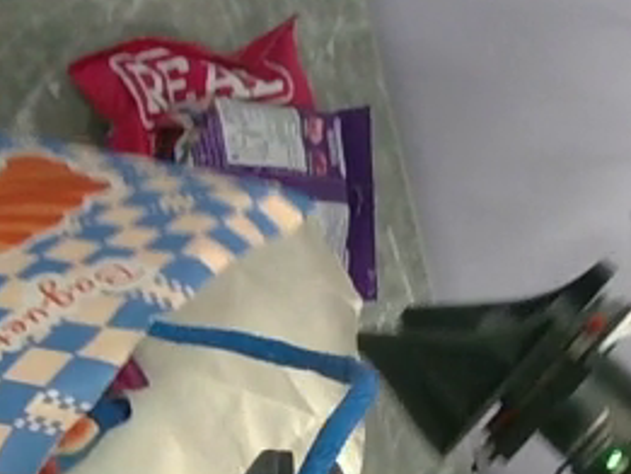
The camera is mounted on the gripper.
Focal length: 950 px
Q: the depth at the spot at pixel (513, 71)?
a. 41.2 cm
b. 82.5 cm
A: b
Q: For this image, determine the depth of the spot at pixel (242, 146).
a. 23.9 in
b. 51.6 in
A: a
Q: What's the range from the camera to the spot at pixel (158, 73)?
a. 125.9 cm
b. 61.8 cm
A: b
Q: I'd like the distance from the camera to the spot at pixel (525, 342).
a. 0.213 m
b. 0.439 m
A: b
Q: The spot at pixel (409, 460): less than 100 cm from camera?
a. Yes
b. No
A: a
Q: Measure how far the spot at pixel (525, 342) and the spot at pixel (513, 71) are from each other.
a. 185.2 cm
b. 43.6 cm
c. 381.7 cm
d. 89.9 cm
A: b
